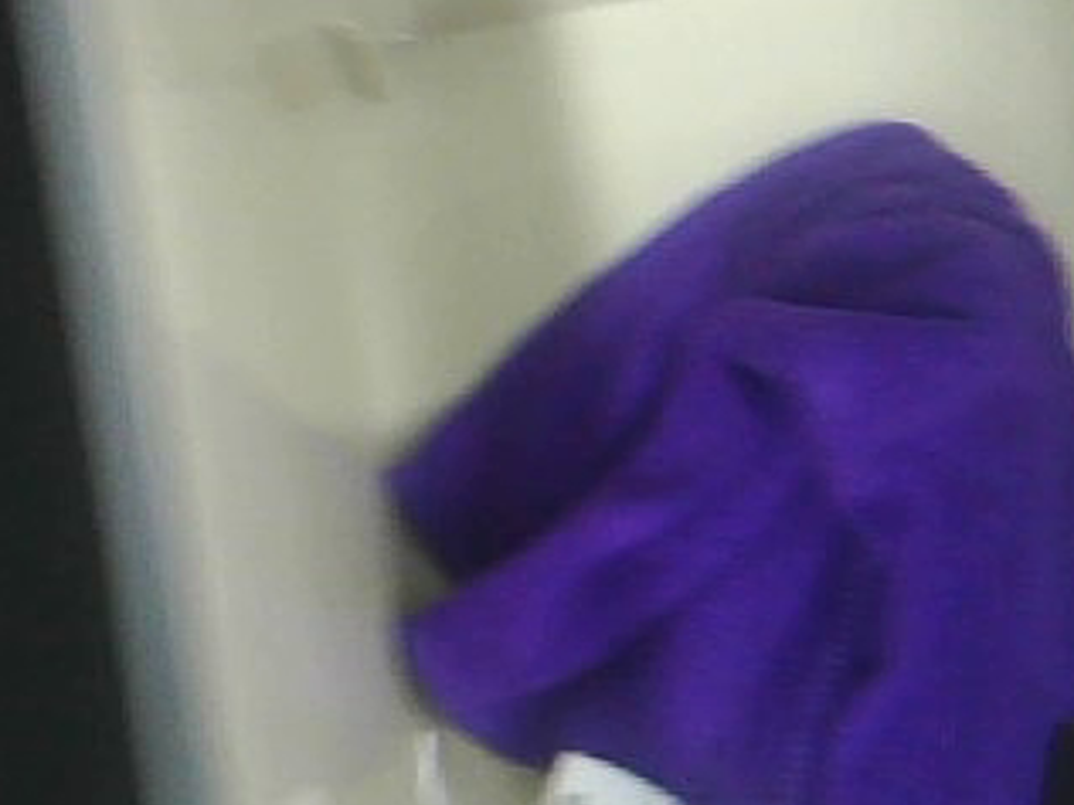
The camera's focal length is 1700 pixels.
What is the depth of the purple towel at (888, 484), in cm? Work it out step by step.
Actual size ≈ 13.4 cm
Edge pixels: (673, 789), (1052, 254)
Apparent size = √((1052 - 673)² + (789 - 254)²) = 656 px
Depth = focal length · actual size / apparent size = 1700 · 13.4 / 656 = 34.7 cm
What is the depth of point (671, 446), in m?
0.356
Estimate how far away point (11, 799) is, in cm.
40.0
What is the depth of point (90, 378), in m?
0.414
